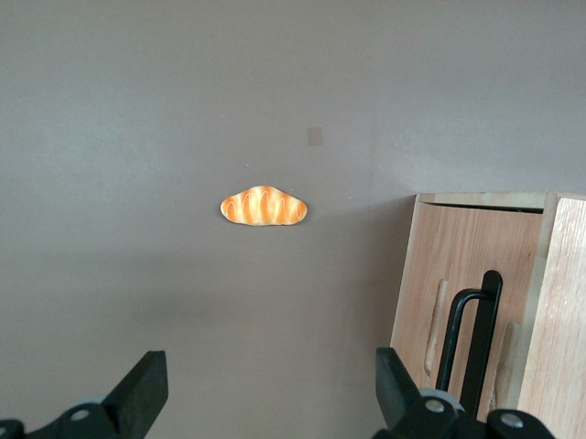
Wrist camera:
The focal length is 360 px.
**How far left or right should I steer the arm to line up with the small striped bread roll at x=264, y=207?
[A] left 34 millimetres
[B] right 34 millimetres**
[A]

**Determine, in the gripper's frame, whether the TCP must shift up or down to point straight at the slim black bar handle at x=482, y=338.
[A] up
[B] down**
[B]

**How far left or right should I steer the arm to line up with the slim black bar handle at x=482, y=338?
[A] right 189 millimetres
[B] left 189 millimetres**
[A]

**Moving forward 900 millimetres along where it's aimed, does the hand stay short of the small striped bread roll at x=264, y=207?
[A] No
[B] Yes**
[A]

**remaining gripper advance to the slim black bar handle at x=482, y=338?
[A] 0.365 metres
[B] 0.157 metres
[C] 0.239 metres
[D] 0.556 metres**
[B]

